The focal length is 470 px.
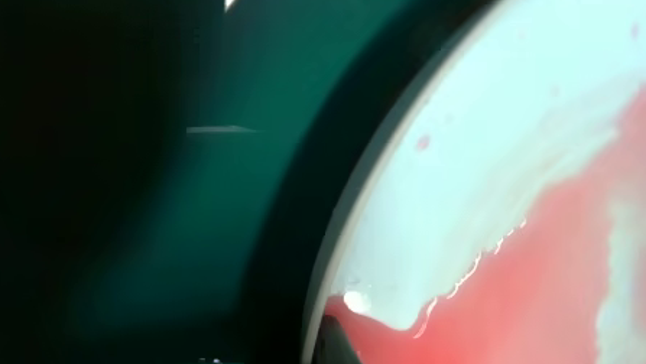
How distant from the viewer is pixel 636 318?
140 mm

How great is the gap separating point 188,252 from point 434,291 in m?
0.055

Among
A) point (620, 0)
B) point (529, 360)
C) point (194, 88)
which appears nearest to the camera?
point (194, 88)

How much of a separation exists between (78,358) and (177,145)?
4.3 centimetres

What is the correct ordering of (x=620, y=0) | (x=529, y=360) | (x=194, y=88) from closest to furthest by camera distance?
(x=194, y=88), (x=620, y=0), (x=529, y=360)

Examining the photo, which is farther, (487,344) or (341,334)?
(487,344)

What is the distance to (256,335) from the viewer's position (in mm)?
92

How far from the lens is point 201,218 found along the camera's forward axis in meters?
0.080

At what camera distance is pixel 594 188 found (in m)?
0.117

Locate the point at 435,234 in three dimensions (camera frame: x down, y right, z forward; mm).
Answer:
(11, 24, 101)

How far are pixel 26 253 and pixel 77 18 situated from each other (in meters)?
0.038

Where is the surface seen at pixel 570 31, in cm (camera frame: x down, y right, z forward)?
(-3.1, 5.0, 9.7)

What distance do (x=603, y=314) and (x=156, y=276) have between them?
0.395 ft

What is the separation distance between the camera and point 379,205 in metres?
0.093

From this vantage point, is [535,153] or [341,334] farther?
[535,153]

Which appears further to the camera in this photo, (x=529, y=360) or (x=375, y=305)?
(x=529, y=360)

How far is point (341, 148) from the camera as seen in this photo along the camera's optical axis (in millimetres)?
86

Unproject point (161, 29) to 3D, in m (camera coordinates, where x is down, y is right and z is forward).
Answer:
(-0.023, -0.025, 0.070)

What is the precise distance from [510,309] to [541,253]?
0.016m

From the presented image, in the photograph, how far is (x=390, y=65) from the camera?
84 millimetres

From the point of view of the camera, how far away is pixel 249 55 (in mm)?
75

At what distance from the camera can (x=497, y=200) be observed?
10.5cm

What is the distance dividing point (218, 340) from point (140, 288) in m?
0.019
